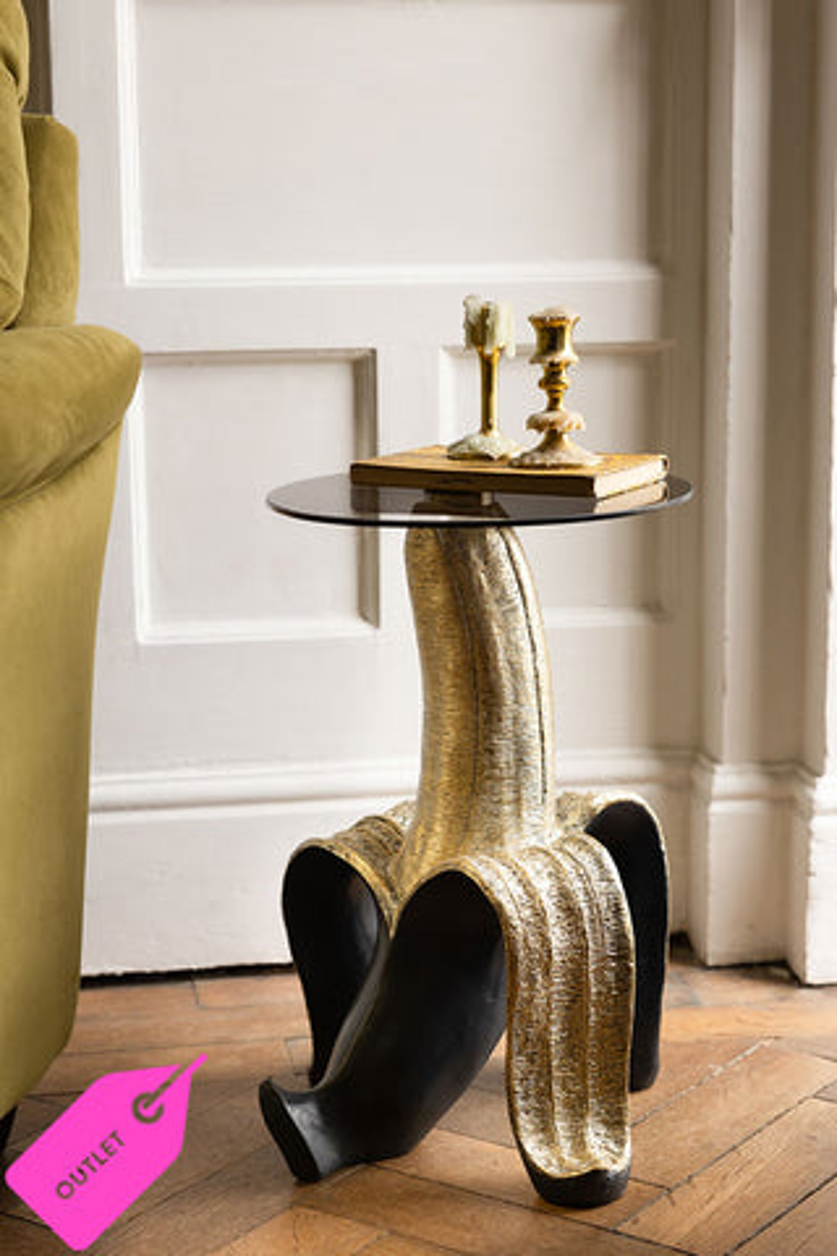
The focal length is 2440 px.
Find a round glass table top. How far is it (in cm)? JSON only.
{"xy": [456, 506], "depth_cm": 218.6}
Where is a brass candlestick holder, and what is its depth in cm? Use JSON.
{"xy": [487, 349], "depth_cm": 233.2}
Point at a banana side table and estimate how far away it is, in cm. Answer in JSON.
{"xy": [479, 885], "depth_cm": 223.8}
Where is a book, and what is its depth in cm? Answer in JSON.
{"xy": [508, 474], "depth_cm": 224.5}
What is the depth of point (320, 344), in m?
2.782
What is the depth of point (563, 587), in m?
2.900
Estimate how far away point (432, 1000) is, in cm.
229.1
